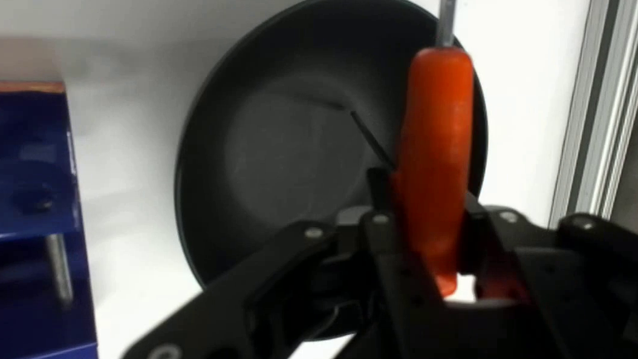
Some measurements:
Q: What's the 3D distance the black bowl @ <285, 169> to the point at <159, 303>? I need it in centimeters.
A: 9.9 cm
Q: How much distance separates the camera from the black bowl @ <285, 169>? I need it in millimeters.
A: 254 mm
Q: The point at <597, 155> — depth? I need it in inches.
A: 14.1 in
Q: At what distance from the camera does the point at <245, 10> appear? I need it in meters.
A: 0.224 m
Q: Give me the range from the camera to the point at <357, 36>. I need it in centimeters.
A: 23.1 cm
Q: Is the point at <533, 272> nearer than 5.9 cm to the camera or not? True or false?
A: false
